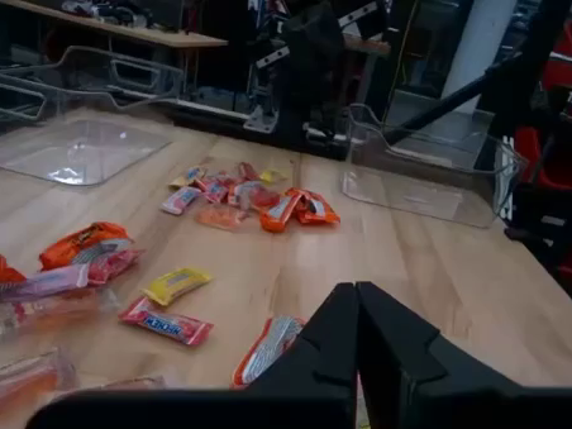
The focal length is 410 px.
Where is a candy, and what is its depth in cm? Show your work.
Pixel: (187, 329)
Opposite edges: (129, 307), (205, 335)
Apparent span = √((205 - 129)² + (335 - 307)²) = 81 px
Physical span ≈ 5.9 cm
Distance = focal length × physical span / apparent span = 410 × 5.9 / 81 = 29.9 cm
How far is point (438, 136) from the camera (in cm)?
73.9
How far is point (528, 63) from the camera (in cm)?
65.2
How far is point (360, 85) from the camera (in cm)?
334.3
